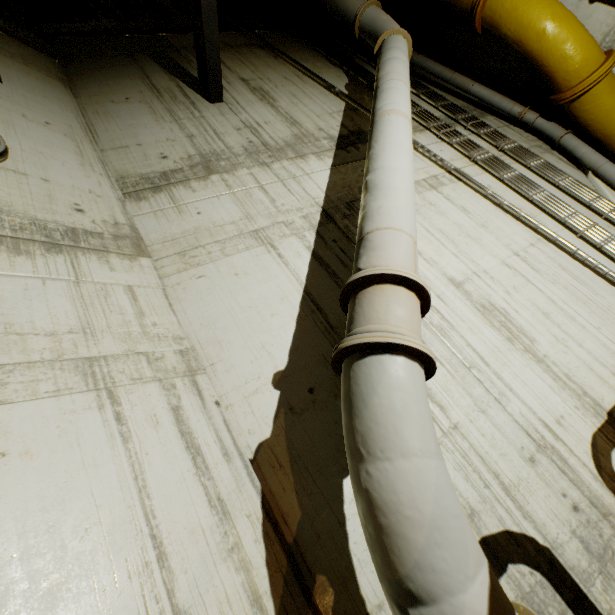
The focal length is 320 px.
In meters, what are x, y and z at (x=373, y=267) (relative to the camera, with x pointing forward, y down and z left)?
(2.26, -0.28, -0.46)

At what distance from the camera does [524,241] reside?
4.71 meters

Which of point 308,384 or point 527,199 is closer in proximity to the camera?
point 308,384

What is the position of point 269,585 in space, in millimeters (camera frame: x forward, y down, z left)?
(2021, 1754, 240)

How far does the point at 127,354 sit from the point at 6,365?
717 mm

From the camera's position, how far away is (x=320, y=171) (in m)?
5.04

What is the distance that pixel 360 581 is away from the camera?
2.22 metres

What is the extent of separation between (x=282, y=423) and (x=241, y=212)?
2.78 m

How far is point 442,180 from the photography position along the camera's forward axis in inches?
212

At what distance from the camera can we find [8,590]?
4.55 ft

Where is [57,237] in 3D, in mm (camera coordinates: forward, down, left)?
(2953, -651, 2323)

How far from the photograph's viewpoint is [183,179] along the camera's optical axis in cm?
447

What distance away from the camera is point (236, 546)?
2060mm

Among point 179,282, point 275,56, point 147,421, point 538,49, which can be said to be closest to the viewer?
point 147,421

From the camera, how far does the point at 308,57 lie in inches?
308

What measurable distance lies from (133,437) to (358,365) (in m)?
1.58

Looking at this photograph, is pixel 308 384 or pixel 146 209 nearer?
pixel 308 384

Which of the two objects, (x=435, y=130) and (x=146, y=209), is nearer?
(x=146, y=209)

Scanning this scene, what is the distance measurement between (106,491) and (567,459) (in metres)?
3.69

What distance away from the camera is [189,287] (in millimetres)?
3433

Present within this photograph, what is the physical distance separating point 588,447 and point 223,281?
12.9 ft

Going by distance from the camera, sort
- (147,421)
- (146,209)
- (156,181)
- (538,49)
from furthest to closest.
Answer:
(538,49)
(156,181)
(146,209)
(147,421)

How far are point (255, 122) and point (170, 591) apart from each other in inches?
245
